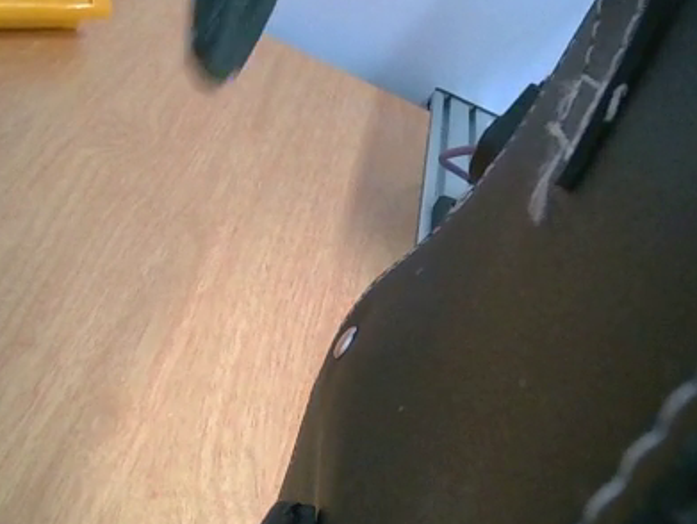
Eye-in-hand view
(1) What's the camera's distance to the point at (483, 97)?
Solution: 747 mm or so.
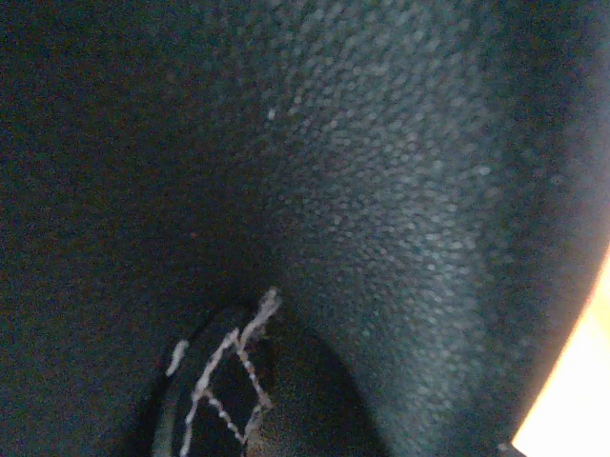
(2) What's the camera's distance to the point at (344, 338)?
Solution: 82 mm or so.
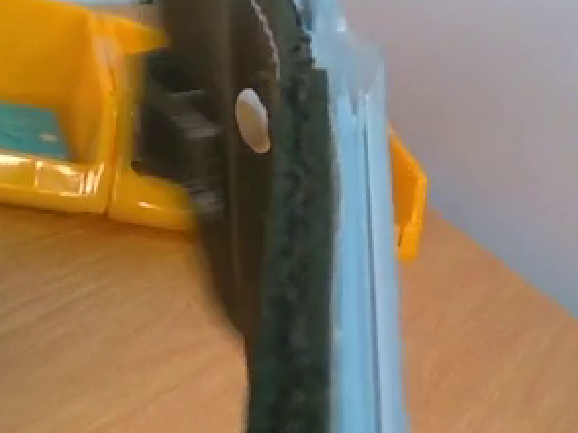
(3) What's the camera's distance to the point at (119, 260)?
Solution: 527 mm or so.
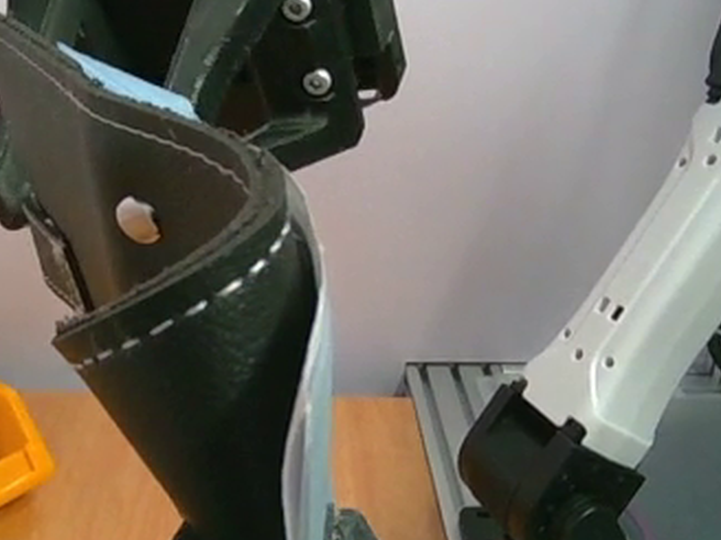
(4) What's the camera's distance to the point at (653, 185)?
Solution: 778 mm or so.
